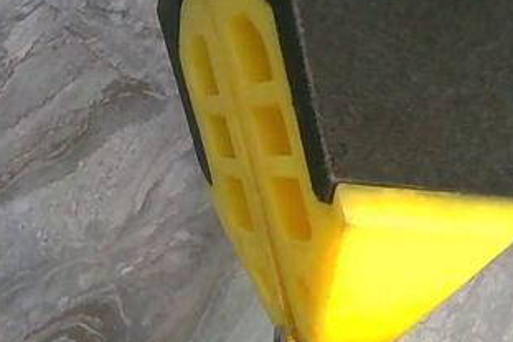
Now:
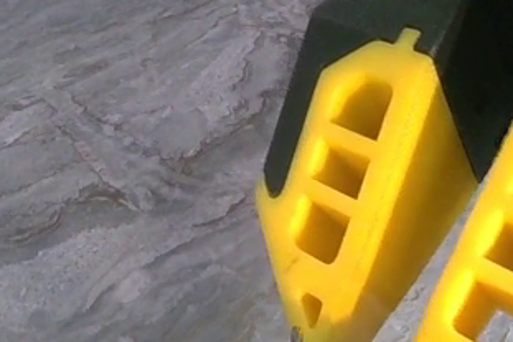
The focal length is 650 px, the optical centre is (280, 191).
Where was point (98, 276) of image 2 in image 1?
[141, 175]
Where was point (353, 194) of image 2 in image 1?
moved
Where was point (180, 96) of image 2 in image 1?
out of view
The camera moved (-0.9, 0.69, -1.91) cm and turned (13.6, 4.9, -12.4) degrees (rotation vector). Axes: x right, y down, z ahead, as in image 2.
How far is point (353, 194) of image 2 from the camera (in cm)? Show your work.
Same point in image 1: it moved, so can't triangulate
Estimated depth ≈ 12.6 cm
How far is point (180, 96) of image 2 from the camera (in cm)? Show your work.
Same point in image 1: out of view, so can't triangulate
Estimated depth ≈ 50.0 cm
